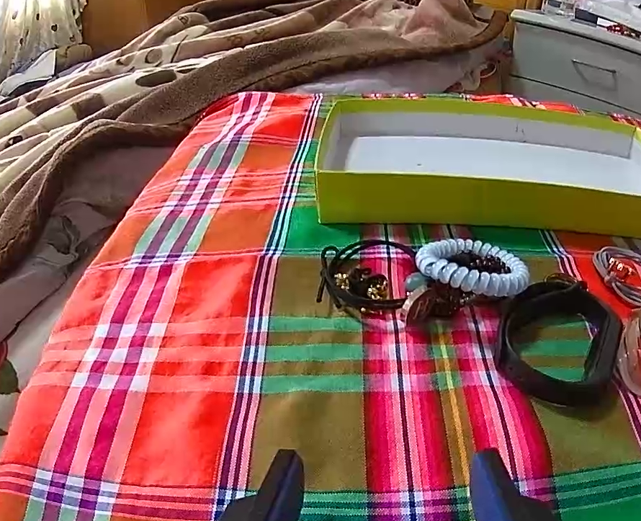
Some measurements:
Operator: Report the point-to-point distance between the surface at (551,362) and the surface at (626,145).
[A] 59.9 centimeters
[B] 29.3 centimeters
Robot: [B]
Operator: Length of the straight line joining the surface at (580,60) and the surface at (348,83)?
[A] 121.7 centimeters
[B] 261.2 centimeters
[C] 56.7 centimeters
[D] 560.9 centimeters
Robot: [C]
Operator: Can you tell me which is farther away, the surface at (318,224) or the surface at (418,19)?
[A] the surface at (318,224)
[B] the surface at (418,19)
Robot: [B]
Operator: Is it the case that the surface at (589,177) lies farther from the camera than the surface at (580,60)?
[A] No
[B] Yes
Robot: [A]
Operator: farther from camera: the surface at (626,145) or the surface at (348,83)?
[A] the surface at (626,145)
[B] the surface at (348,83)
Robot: [B]
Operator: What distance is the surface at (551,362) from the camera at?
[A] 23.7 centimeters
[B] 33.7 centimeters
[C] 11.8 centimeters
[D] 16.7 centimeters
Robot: [D]
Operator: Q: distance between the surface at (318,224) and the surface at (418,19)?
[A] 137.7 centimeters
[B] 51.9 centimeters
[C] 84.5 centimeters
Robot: [C]
